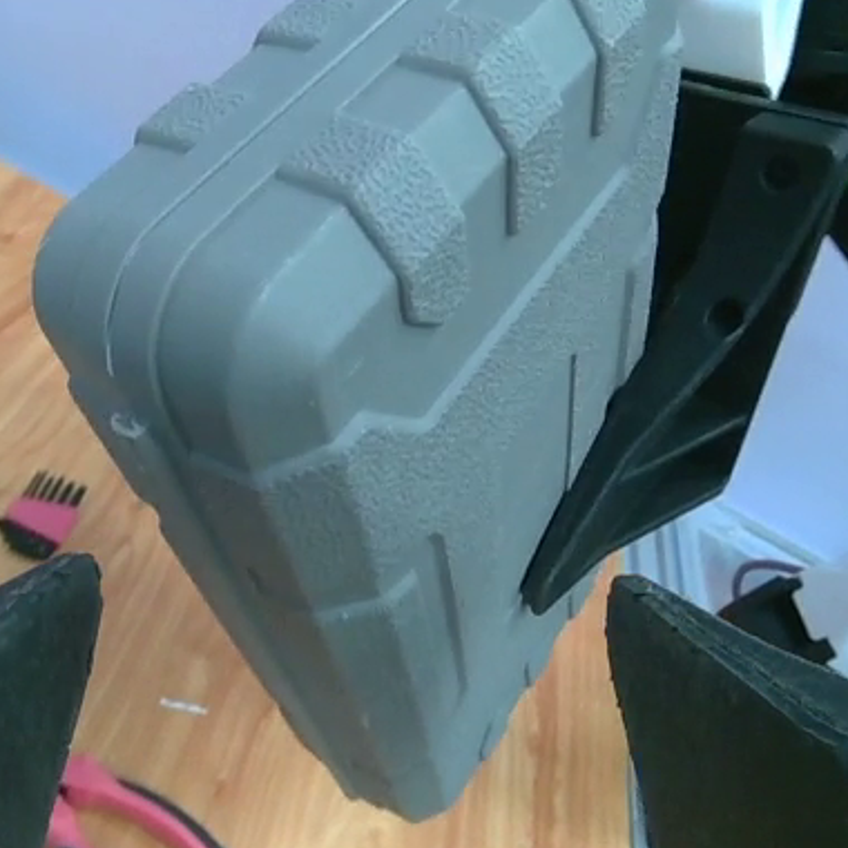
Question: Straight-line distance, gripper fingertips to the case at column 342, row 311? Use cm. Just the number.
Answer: 7

